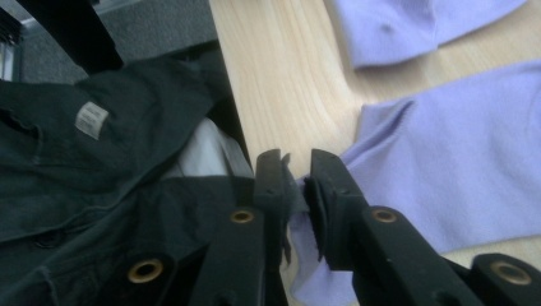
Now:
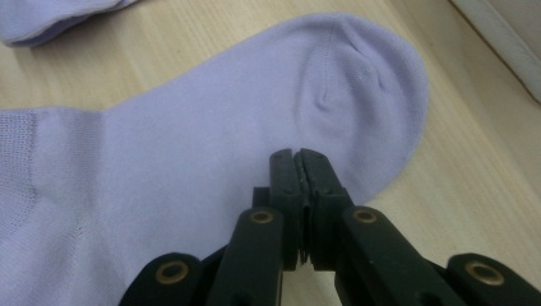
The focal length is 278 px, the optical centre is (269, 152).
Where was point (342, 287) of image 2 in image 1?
on the gripper
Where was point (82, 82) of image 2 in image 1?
[395, 100]
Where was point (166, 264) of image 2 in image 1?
on the gripper
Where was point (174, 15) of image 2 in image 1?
[469, 59]
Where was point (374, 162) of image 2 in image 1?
out of view
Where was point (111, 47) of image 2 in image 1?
[417, 77]
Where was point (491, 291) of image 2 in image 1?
on the gripper
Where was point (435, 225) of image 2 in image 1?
out of view
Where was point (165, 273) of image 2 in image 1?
on the gripper
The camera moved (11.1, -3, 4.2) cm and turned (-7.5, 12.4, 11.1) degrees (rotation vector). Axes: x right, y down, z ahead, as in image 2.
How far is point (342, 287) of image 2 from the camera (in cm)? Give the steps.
Match in image 1: it moves with the camera, so can't triangulate
Estimated depth: about 7.0 cm
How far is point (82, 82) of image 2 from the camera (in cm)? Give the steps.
Match in image 1: (395, 100)
Lens distortion: small
Without the rotation = (395, 100) rotated by (7.5, -12.4, -11.1) degrees = (316, 49)
Disparity in x = 316 - 82 = 234 px
Pixels from centre = 316 - 269 = 47 px
Depth = (focal length * move right - pixels from centre * move ahead) / disparity = (278 * 11.1 - 47 * 4.2) / 234 = (3085.8 - 197.4) / 234 = 2888.4 / 234 = 12.3 cm
